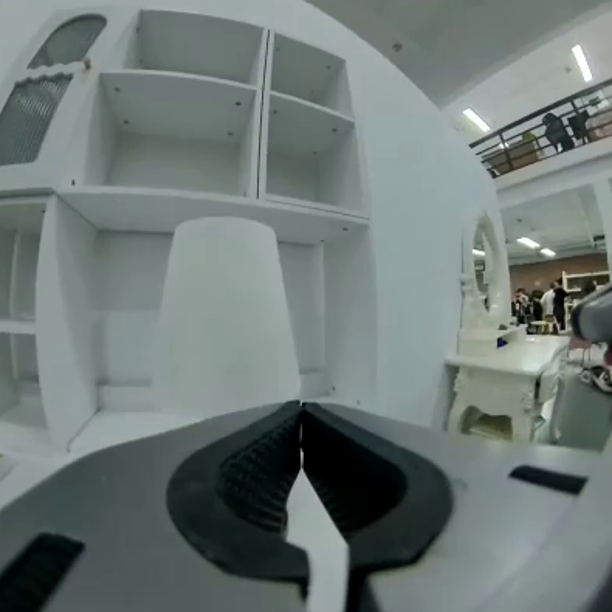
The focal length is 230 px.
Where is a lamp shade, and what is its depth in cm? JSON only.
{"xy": [225, 350], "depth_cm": 18.8}
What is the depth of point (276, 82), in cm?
72.9
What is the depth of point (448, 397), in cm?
108.2
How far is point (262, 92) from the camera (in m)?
0.493
